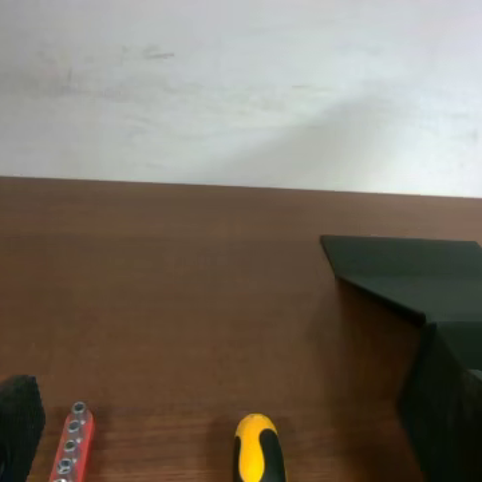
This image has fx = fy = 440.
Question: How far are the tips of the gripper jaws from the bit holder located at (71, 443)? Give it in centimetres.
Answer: 20.1

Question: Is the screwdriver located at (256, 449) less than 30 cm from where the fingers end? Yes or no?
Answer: Yes

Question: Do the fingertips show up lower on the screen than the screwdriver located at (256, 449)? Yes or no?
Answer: No

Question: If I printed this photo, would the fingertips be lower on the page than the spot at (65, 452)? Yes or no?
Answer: No

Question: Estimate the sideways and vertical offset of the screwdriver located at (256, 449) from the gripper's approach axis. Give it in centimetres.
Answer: right by 0.4, down by 13.6

